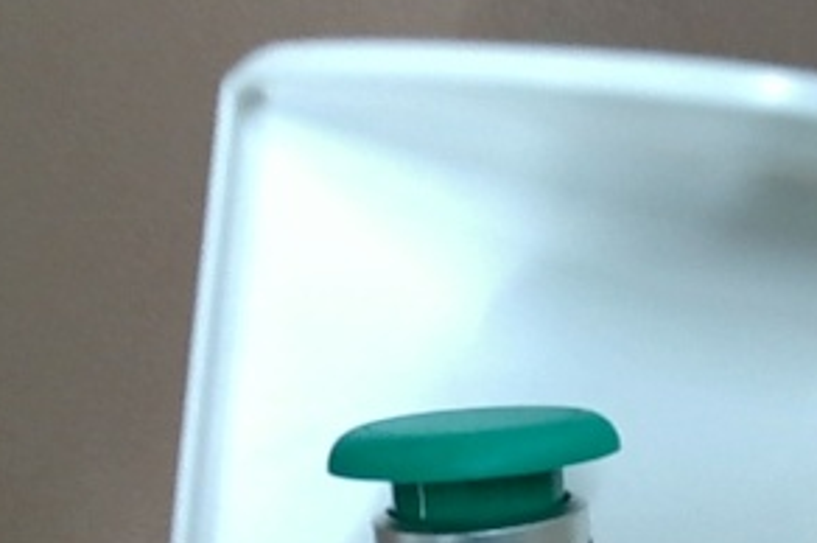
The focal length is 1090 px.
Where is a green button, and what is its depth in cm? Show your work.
Pixel: (471, 468)
Edges: (343, 477), (578, 464)
Size in the image = √((578 − 343)² + (477 − 464)²) = 235 px
Actual size ≈ 3.1 cm
Depth = focal length × actual size / size in the image = 1090 × 3.1 / 235 = 14.4 cm
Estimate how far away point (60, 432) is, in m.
0.274
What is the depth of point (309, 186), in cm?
25.8
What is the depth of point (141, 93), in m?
0.265
